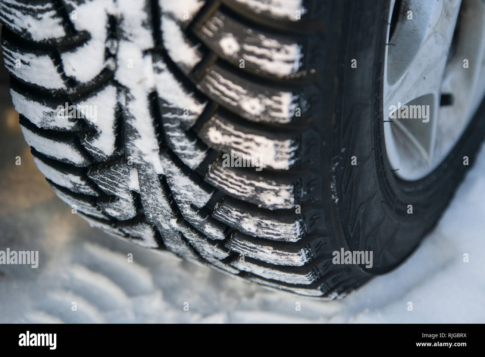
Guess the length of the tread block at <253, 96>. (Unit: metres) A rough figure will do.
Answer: 0.06 metres
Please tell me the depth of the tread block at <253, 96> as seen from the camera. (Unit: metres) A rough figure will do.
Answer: 0.38 metres
